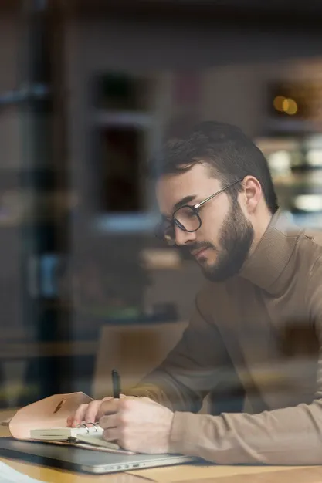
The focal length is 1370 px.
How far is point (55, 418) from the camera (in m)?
2.24
